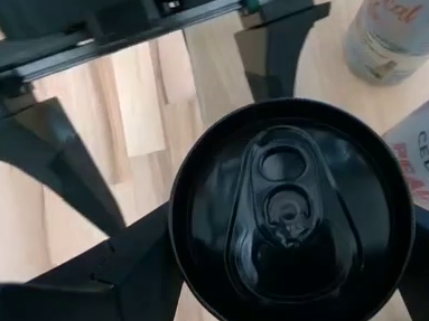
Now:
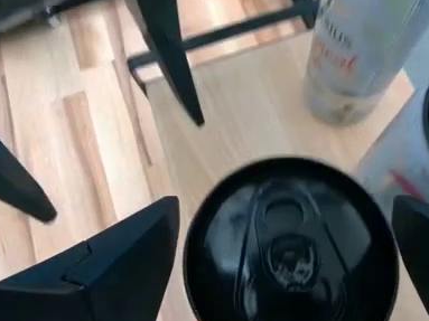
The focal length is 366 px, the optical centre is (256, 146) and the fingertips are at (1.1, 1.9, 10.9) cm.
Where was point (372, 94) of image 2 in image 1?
[421, 54]
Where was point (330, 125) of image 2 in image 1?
[367, 83]
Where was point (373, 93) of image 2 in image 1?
[422, 53]
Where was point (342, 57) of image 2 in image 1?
[403, 6]
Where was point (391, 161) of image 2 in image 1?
out of view
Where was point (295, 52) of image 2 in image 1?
[342, 1]
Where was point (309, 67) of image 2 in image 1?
[360, 16]
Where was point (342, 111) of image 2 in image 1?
[383, 68]
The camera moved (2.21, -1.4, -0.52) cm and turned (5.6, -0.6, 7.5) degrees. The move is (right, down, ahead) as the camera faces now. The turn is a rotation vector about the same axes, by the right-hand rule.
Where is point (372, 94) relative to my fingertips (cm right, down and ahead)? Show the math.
Match in image 1: (421, 54)
Lens distortion: small
Corrected for the turn = (421, 54) rotated by (-5.6, 0.6, -7.5) degrees = (411, 70)
Parallax in x = 411 - 372 = 39 px
Pixels from centre = 411 - 256 = 155 px
Depth = (focal length * move right - pixels from centre * move ahead) / parallax = (366 * 2.21 - 155 * (-0.52)) / 39 = (808.86 - (-80.6)) / 39 = 889.46 / 39 = 22.8 cm
Right of the camera = (x - centre x) * depth / focal length = (372 - 256) * 22.8 / 366 = 7.2 cm
Down from the camera = (y - centre y) * depth / focal length = (94 - 146) * 22.8 / 366 = -3.2 cm
From the fingertips = (right, down, depth) - fingertips = (7.2, -3.2, 22.8) - (1.1, 1.9, 10.9) = (6.1, -5.1, 11.9) cm
Would closing now pinch that exact spot? no
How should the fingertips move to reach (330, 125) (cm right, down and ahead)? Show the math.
Match in image 1: (367, 83)
Lens distortion: small
Corrected for the turn = (367, 83) rotated by (-5.6, 0.6, -7.5) degrees = (363, 105)
Parallax in x = 363 - 330 = 33 px
Pixels from centre = 363 - 256 = 107 px
Depth = (focal length * move right - pixels from centre * move ahead) / parallax = (366 * 2.21 - 107 * (-0.52)) / 33 = (808.86 - (-55.64)) / 33 = 864.5 / 33 = 26.2 cm
Right of the camera = (x - centre x) * depth / focal length = (330 - 256) * 26.2 / 366 = 5.3 cm
Down from the camera = (y - centre y) * depth / focal length = (125 - 146) * 26.2 / 366 = -1.5 cm
From the fingertips = (right, down, depth) - fingertips = (5.3, -1.5, 26.2) - (1.1, 1.9, 10.9) = (4.2, -3.4, 15.3) cm
Would closing now pinch that exact spot? no
